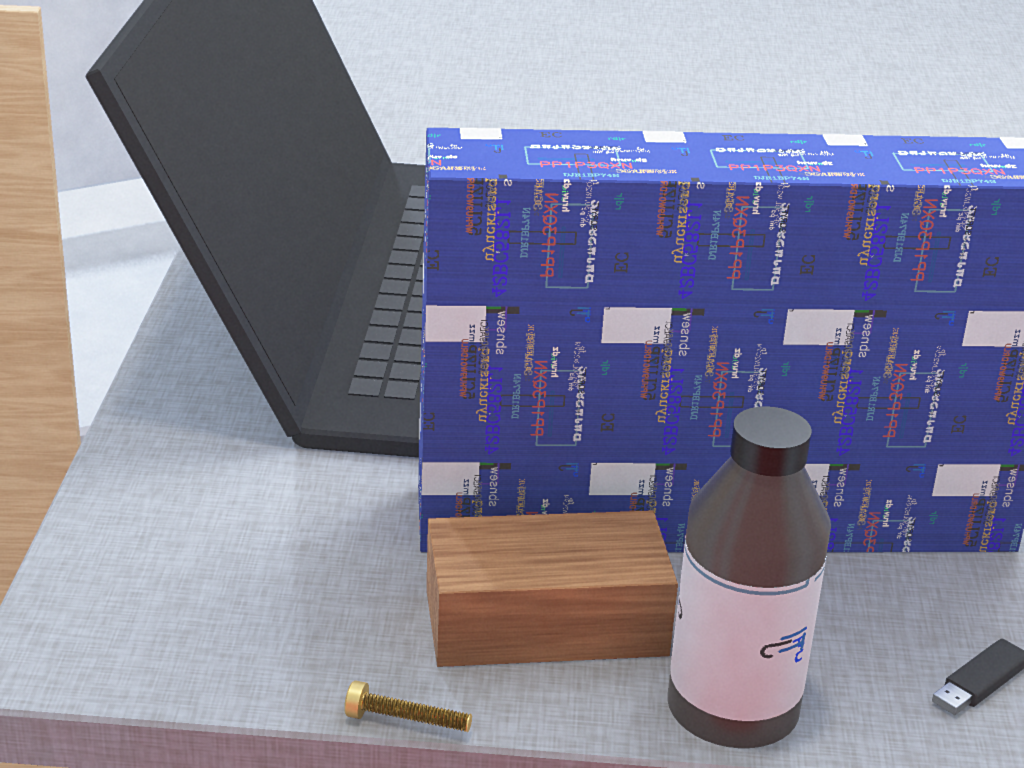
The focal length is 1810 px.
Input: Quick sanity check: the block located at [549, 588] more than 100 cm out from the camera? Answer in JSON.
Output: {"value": false}
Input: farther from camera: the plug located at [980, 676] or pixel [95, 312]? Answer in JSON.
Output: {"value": "pixel [95, 312]"}
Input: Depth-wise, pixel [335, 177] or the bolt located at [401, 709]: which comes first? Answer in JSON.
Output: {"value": "bolt located at [401, 709]"}
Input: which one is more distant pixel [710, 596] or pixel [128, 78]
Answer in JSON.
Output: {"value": "pixel [128, 78]"}
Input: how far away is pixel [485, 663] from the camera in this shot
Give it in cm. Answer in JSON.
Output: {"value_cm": 78.3}
